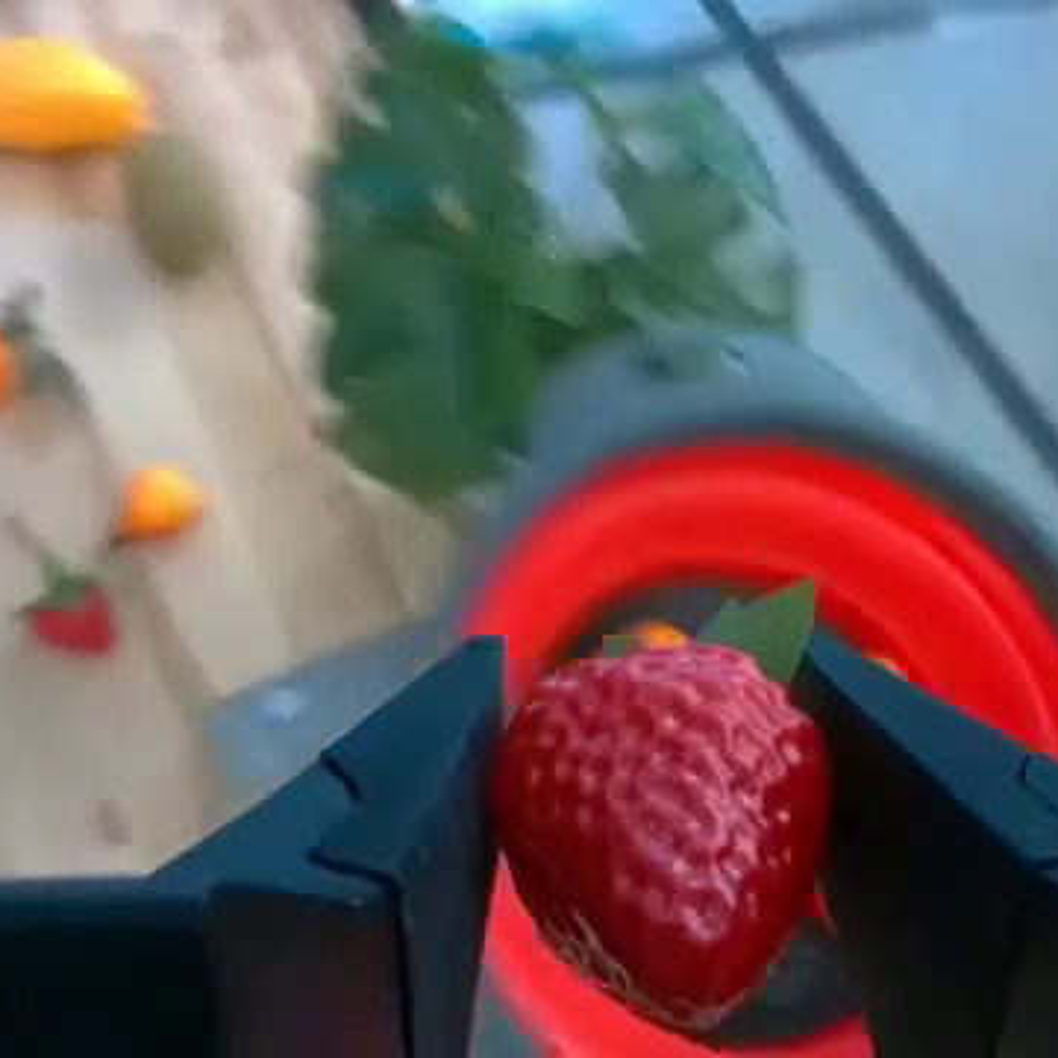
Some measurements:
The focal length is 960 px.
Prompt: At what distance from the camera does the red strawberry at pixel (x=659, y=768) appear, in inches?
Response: 3.3 in

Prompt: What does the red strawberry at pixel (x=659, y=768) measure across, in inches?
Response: 1.2 in

